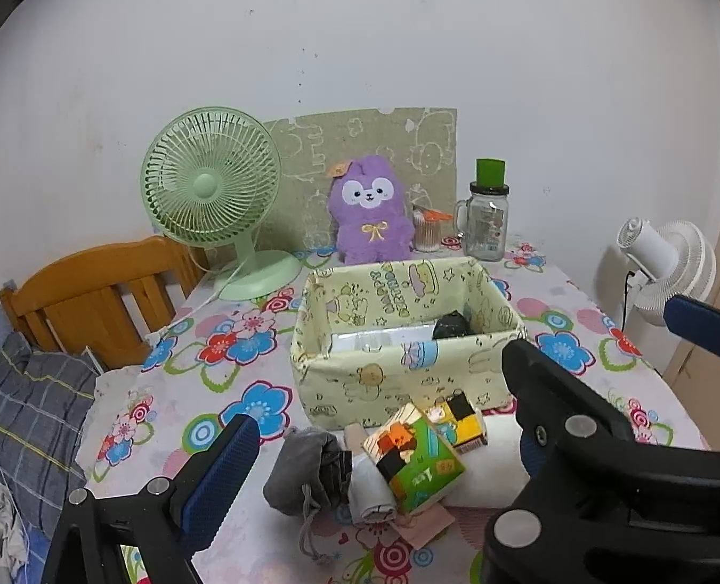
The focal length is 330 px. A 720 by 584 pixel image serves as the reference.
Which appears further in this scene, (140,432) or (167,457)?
(140,432)

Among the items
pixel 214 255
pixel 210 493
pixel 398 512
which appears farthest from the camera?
pixel 214 255

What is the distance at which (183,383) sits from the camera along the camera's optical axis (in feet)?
1.229

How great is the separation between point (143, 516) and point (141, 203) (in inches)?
30.30

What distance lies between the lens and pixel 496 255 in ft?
1.878

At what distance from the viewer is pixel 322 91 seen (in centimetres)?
54.8

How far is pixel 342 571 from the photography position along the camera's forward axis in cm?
17.6

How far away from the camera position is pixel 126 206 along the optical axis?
0.614 metres

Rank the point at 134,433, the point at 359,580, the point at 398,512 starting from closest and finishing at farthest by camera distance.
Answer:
the point at 359,580 < the point at 398,512 < the point at 134,433

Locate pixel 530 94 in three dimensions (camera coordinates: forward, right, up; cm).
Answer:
(54.1, 34.7, 43.7)

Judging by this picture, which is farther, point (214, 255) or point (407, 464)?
point (214, 255)

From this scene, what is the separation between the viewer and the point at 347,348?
1.283 ft

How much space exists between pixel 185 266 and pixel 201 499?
697 mm

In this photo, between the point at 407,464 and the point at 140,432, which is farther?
the point at 140,432

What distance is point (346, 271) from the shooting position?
0.374 m

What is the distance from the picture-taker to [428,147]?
0.610 m

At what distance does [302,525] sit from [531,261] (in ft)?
1.912

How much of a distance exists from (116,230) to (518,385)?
0.872 meters

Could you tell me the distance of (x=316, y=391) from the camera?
257 mm

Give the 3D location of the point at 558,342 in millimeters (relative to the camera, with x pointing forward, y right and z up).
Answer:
(365, 256, -60)

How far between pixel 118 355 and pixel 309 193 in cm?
74.3

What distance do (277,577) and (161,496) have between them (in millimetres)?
195

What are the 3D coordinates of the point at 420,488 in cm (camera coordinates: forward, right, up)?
(19.5, 4.0, -13.6)
